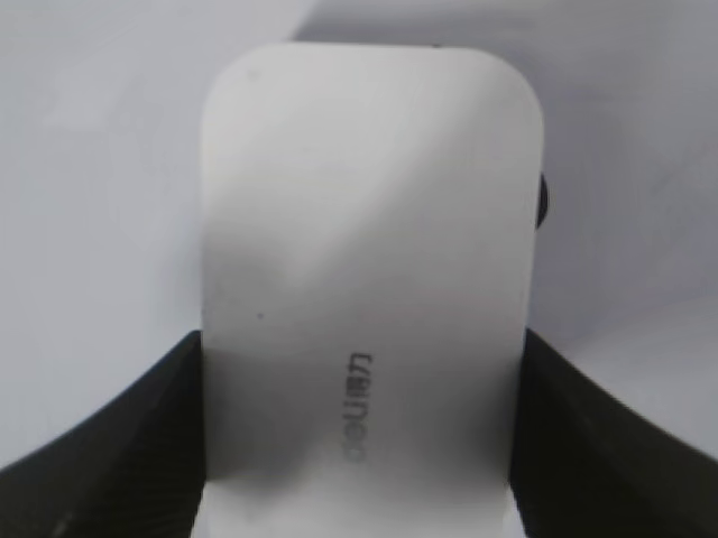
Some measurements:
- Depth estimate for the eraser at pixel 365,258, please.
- 9.9 centimeters.
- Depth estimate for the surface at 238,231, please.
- 10.0 centimeters.
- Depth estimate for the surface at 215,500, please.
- 10.8 centimeters.
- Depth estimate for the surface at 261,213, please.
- 9.9 centimeters.
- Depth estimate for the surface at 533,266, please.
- 14.6 centimeters.
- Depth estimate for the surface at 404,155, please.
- 9.7 centimeters.
